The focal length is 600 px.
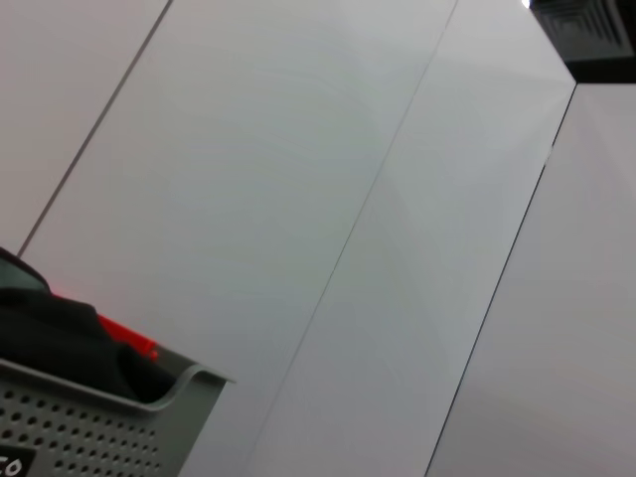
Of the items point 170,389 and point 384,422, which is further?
point 384,422

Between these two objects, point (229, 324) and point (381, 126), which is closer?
point (229, 324)

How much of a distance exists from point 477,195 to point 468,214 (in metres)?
0.040

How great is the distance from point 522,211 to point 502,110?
0.668ft

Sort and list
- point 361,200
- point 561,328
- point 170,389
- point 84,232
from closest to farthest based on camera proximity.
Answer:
point 170,389 < point 84,232 < point 361,200 < point 561,328

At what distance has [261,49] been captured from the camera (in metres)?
0.732

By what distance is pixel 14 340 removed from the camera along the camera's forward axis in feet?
1.067

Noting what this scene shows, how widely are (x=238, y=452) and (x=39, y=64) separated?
0.514m

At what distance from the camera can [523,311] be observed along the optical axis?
1.086 metres

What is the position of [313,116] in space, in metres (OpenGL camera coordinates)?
(0.003, 0.165, -0.801)

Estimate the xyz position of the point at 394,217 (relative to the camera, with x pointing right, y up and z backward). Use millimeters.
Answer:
(127, 37, -933)

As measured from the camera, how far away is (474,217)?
3.509 ft

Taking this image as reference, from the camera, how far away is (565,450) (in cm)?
94.9

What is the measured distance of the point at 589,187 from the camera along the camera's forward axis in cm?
111.2

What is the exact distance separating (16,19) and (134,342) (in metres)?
0.311

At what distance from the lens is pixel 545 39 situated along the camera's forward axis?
3.793 feet

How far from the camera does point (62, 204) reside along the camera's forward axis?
0.598 m

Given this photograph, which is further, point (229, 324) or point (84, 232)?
point (229, 324)

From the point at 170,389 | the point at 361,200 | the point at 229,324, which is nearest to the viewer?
the point at 170,389

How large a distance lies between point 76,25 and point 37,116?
95mm

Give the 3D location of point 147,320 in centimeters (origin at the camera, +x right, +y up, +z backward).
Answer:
(-18.2, -8.8, -67.4)

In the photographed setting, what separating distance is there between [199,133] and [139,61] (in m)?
0.100

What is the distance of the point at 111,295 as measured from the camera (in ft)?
2.109
